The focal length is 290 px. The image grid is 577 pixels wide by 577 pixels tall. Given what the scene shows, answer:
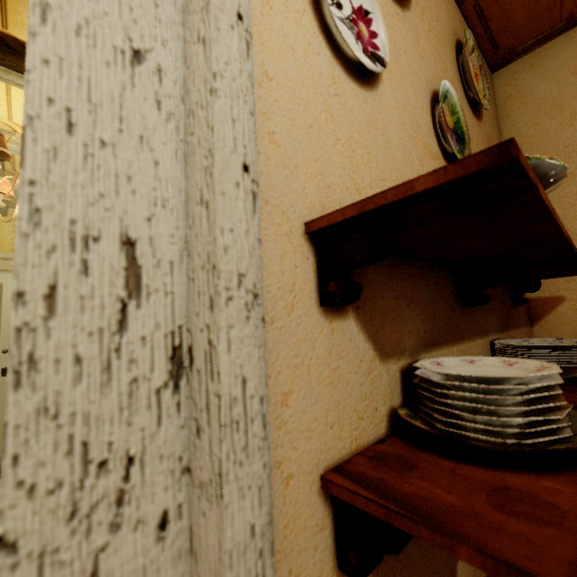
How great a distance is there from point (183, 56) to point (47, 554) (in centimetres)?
51

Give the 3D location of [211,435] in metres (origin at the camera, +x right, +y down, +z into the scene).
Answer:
(-0.08, 0.14, 0.28)

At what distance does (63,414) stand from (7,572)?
0.11m

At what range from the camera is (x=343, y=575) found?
1.45 feet

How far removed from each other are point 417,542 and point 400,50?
1270mm

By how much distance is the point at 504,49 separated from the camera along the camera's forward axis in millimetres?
1716

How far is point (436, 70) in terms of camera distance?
1085 millimetres

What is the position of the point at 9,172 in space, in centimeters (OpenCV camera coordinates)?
(-262, -109, 271)

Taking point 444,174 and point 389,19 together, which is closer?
point 444,174

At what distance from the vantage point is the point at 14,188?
9.17 feet

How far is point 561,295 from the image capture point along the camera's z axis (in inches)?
62.9

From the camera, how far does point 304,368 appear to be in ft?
1.44

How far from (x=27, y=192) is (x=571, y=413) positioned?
85 cm

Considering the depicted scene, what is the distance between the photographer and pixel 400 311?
26.2 inches

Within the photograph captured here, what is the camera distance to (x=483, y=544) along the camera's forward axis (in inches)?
11.3

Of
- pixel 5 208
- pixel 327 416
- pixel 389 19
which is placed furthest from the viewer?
pixel 5 208

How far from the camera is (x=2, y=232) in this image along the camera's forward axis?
3344 mm

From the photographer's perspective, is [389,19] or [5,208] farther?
[5,208]

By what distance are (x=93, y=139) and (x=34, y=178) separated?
66 millimetres

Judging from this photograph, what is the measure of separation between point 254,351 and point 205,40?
36cm

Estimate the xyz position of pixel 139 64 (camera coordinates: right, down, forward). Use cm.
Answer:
(-17, -25, 32)

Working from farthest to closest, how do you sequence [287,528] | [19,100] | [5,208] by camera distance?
[5,208] → [19,100] → [287,528]

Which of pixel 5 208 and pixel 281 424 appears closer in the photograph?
pixel 281 424
